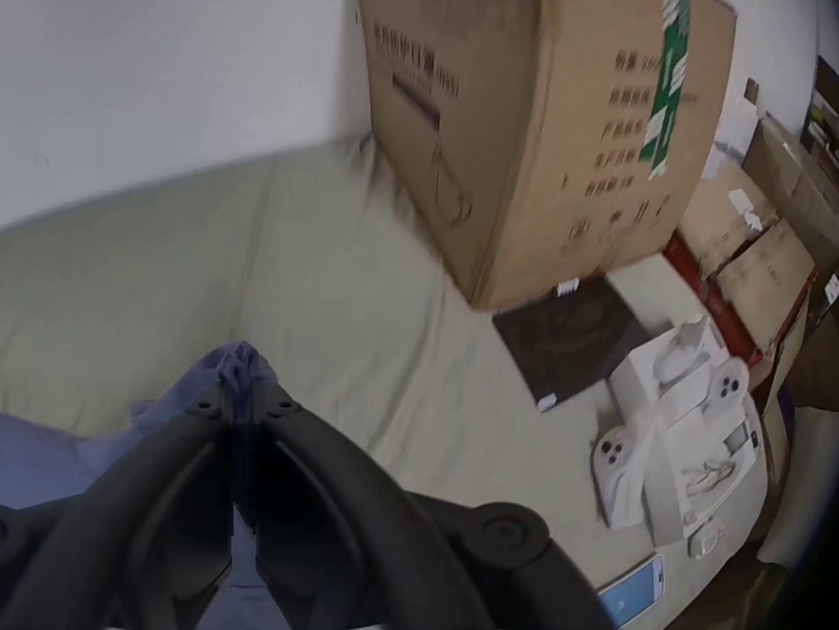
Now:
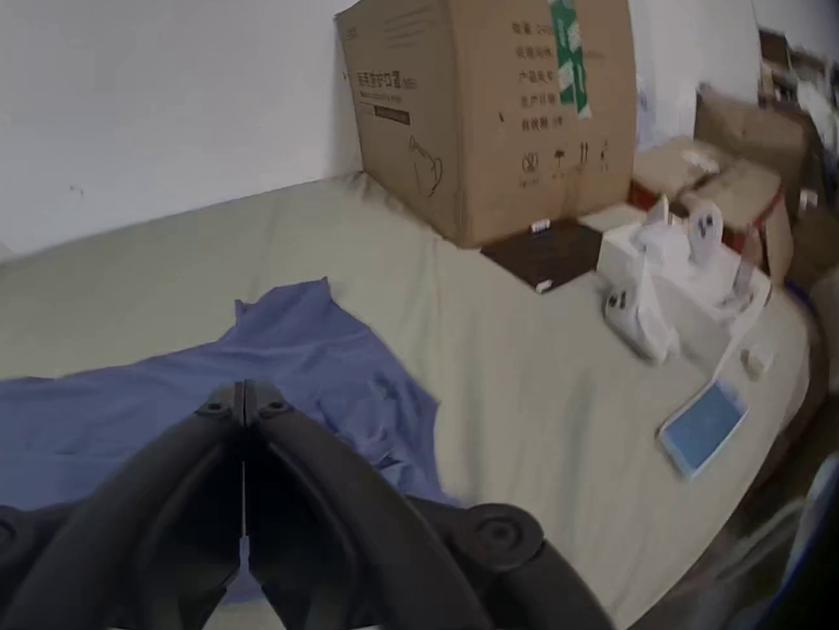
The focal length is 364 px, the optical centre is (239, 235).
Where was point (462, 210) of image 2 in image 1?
[486, 269]
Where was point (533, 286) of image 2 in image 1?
[536, 399]
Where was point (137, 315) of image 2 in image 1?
[106, 359]
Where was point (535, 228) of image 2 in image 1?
[560, 289]
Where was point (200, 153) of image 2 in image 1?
[176, 113]
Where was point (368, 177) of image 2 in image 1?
[377, 149]
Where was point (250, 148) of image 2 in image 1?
[236, 106]
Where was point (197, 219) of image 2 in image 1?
[176, 196]
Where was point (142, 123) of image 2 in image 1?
[104, 82]
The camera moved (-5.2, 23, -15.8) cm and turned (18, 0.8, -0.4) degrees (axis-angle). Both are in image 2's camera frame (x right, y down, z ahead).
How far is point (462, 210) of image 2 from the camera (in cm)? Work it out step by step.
In image 1: (486, 269)
Lens distortion: too large to triangulate
Depth by eye ≈ 55.8 cm
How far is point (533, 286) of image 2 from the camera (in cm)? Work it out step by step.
In image 1: (536, 399)
Lens distortion: too large to triangulate
Depth by eye ≈ 42.2 cm
